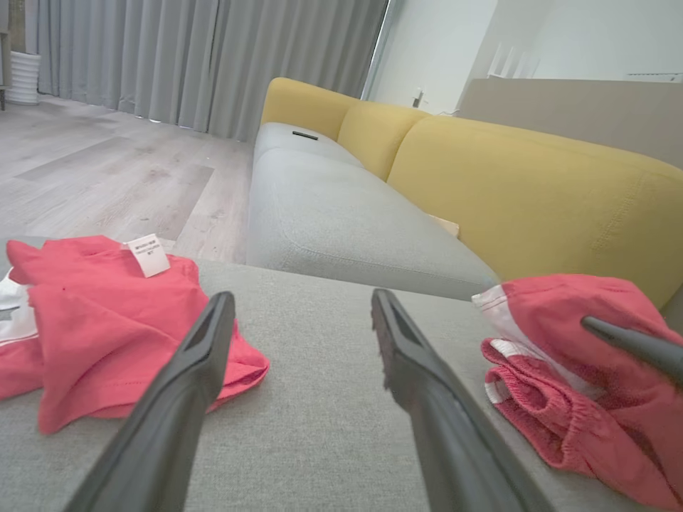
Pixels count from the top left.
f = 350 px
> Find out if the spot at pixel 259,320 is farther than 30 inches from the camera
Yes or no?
No
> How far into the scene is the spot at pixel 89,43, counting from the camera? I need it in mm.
It's about 2898 millimetres away.
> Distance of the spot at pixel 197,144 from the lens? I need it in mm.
2824 millimetres.
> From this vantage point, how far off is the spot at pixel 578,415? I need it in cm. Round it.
Maybe 27 centimetres.
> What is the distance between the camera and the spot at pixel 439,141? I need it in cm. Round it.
It's about 139 centimetres away.
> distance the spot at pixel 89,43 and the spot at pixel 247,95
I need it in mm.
It's about 1479 millimetres.
